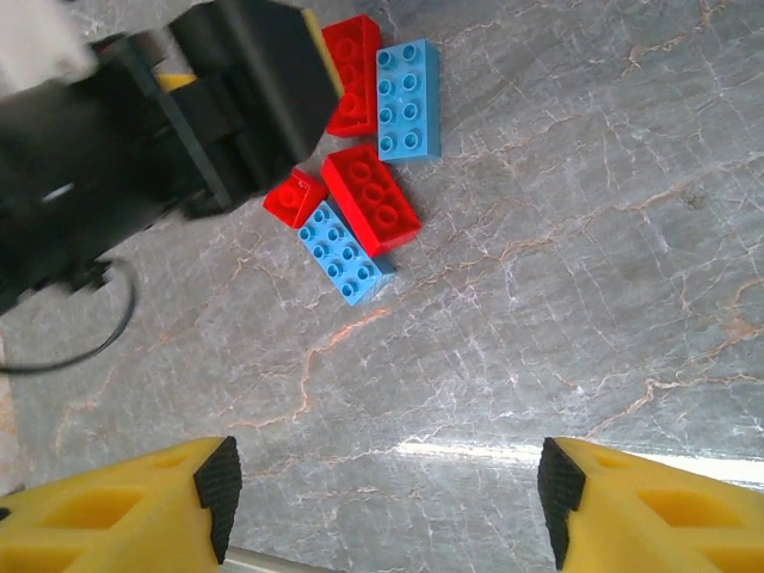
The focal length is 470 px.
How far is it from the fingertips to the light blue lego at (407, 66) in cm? 23.2 cm
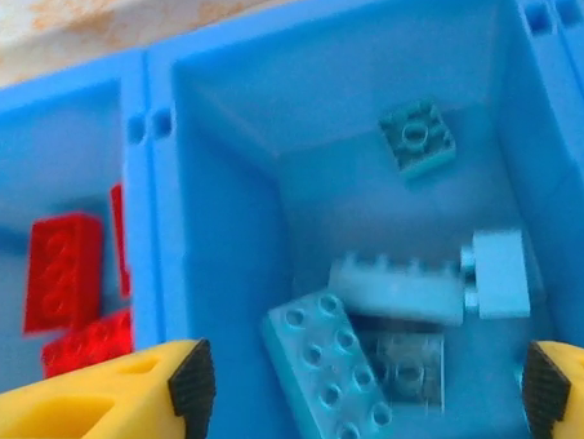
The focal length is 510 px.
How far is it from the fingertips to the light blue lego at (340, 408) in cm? 11.8 cm
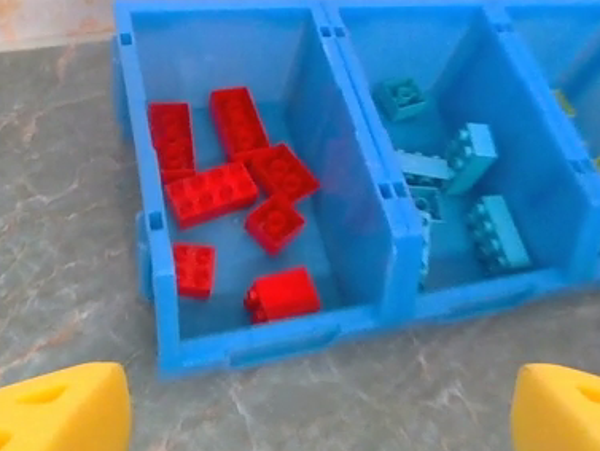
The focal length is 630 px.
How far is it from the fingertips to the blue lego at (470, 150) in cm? 42.2 cm
